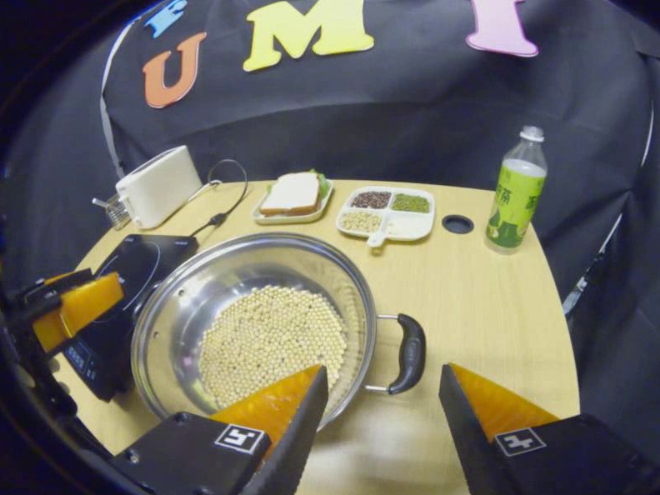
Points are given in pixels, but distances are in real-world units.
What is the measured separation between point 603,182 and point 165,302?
0.973 meters

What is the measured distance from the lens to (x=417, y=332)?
18.4 centimetres

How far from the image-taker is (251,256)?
33.7cm

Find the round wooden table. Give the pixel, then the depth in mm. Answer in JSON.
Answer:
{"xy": [482, 294], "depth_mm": 291}

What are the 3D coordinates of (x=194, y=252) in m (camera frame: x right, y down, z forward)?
(-0.238, 0.006, 0.424)

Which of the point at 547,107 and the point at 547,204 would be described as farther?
the point at 547,204

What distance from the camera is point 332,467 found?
0.165m

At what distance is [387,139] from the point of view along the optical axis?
23.78 inches

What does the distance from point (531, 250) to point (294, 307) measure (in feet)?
1.213

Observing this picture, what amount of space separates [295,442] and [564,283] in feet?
3.454

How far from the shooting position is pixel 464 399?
3.39 inches

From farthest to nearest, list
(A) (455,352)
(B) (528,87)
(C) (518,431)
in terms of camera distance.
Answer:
1. (B) (528,87)
2. (A) (455,352)
3. (C) (518,431)

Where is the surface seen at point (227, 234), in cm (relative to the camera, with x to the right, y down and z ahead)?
(-20.6, -3.2, 51.0)

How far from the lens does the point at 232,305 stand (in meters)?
0.343

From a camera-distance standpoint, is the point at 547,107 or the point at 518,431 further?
the point at 547,107

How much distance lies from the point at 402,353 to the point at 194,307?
27.3cm

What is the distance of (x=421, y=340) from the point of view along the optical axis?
179 millimetres

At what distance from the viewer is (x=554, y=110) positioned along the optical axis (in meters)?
0.378
